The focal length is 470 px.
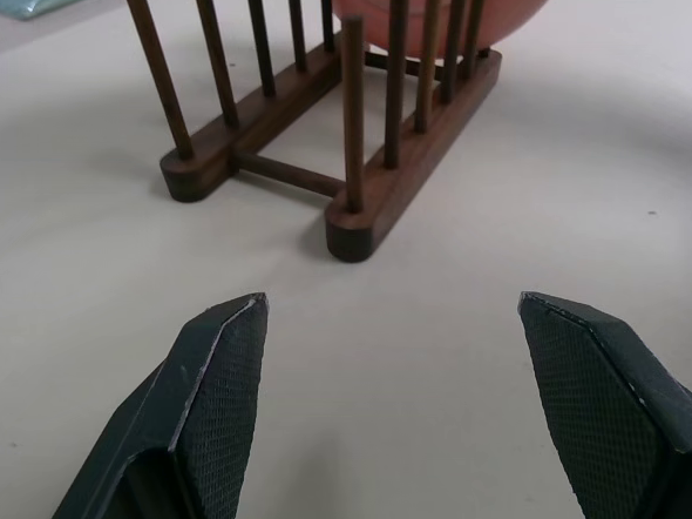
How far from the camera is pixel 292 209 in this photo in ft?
0.745

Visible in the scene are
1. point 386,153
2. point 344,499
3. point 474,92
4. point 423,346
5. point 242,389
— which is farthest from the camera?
point 474,92

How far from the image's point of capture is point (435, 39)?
0.211 metres

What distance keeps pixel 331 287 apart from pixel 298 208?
54 millimetres

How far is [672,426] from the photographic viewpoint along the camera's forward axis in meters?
0.058

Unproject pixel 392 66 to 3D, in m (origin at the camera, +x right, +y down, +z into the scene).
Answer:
(0.019, -0.078, 0.188)

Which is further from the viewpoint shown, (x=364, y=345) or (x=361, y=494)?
(x=364, y=345)

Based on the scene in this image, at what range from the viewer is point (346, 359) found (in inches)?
6.41

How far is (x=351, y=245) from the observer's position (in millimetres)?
195

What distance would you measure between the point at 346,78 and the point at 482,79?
0.160 metres

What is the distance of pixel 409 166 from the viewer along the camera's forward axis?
223mm

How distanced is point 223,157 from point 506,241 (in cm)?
14.5

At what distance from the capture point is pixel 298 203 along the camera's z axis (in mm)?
230

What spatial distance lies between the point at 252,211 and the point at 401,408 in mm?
123

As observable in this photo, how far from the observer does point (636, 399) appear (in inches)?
2.46

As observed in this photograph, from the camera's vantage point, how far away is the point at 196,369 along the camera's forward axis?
0.222 ft

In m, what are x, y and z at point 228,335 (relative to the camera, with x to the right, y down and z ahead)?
(-0.020, 0.013, 0.078)

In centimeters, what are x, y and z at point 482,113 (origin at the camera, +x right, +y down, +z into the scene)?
(8.5, -9.1, 29.0)

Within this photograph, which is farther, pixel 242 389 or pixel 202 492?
pixel 242 389

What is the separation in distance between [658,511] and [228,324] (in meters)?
0.069

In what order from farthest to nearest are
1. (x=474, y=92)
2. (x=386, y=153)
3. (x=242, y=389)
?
(x=474, y=92), (x=386, y=153), (x=242, y=389)

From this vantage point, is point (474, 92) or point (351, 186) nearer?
point (351, 186)
